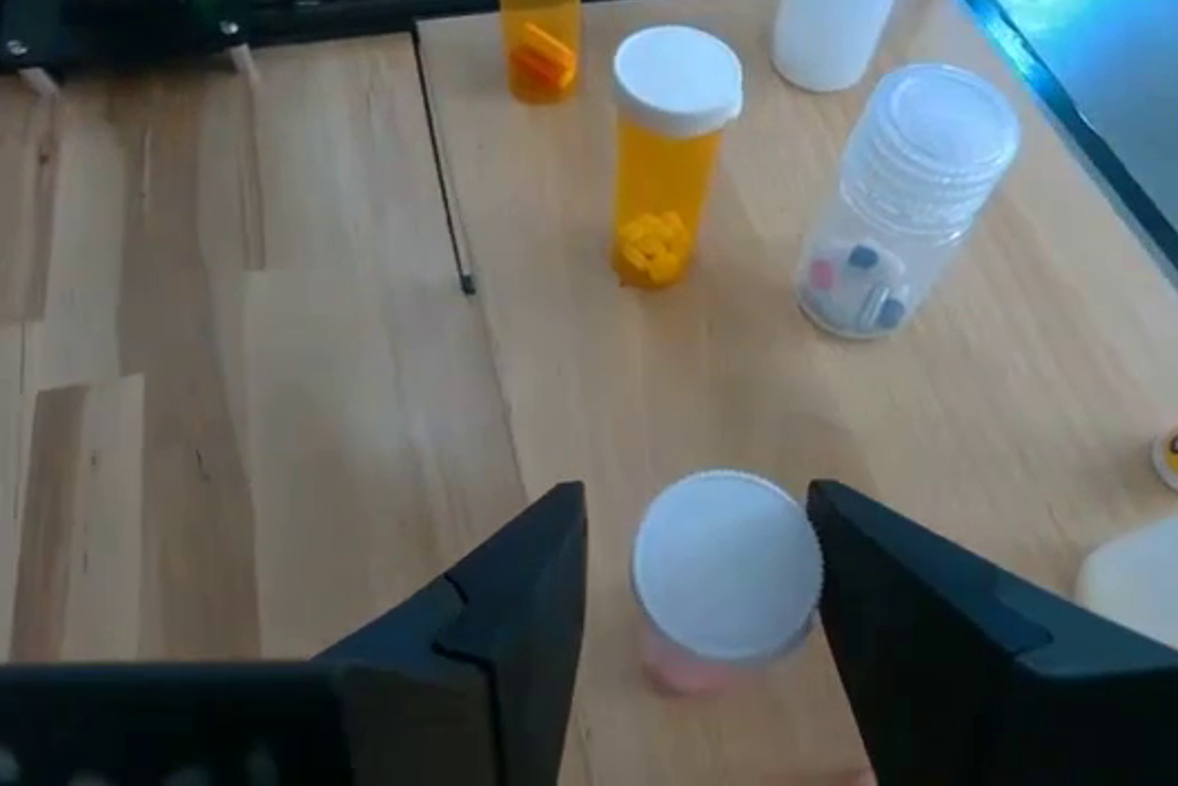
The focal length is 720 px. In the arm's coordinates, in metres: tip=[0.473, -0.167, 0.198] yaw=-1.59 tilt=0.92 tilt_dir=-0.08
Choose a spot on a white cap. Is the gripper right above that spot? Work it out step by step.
White cap: pixel (727, 568)
Spot straight below the gripper: (709, 507)
Error right in the picture ≈ 0.000 m
Error up in the picture ≈ -0.013 m
Picture right, in the arm's axes = (cos(yaw), sin(yaw)) = (cos(-1.59), sin(-1.59)) = (-0.019, -1.000)
Picture up, in the arm's axes = (-sin(yaw), cos(yaw)) = (1.000, -0.019)
Move = error right × picture right + error up × picture up = 0.000 × (-0.019, -1.000) + (-0.013) × (1.000, -0.019) = (-0.013, 0.000) m
Goal = tip + move = (0.473, -0.167) + (-0.013, 0.000) = (0.460, -0.167) m
Distance to move = √((-0.013)² + 0.000²) = 0.013 m
Lined up (within 0.02 m)? 0.013 < 0.02, so yes
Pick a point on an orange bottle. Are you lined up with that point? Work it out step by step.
Orange bottle: pixel (666, 150)
Spot straight below the gripper: (709, 507)
Error right in the picture ≈ -0.006 m
Error up in the picture ≈ 0.079 m
Picture right, in the arm's axes = (cos(yaw), sin(yaw)) = (cos(-1.59), sin(-1.59)) = (-0.019, -1.000)
Picture up, in the arm's axes = (-sin(yaw), cos(yaw)) = (1.000, -0.019)
Move = error right × picture right + error up × picture up = -0.006 × (-0.019, -1.000) + 0.079 × (1.000, -0.019) = (0.079, 0.004) m
Goal = tip + move = (0.473, -0.167) + (0.079, 0.004) = (0.552, -0.163) m
Distance to move = √(0.079² + 0.004²) = 0.079 m
Lined up (within 0.02 m)? 0.079 ≥ 0.02, so no
